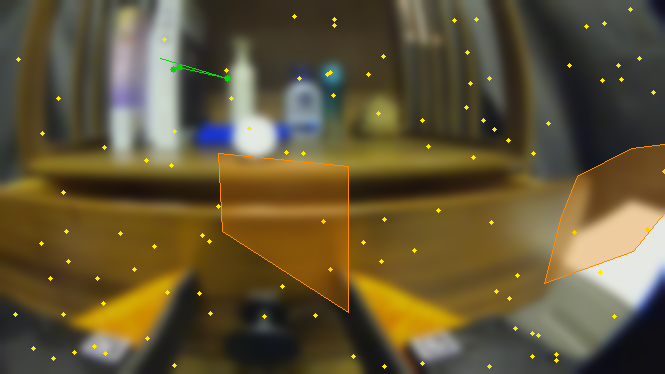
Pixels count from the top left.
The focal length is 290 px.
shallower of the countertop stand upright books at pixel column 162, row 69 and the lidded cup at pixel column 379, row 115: countertop stand upright books
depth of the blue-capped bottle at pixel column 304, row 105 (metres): 0.507
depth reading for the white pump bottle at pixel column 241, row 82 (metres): 0.474
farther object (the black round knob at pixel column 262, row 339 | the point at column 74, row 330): black round knob at pixel column 262, row 339
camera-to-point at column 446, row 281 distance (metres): 0.171
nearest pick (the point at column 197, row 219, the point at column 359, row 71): point at column 197, row 219
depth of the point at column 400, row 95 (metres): 0.606
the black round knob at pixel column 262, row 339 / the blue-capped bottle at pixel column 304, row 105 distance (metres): 0.468
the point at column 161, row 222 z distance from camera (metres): 0.127
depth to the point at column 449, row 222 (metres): 0.158
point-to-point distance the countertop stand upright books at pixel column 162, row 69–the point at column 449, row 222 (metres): 0.390
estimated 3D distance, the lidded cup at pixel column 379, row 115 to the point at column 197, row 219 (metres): 0.484
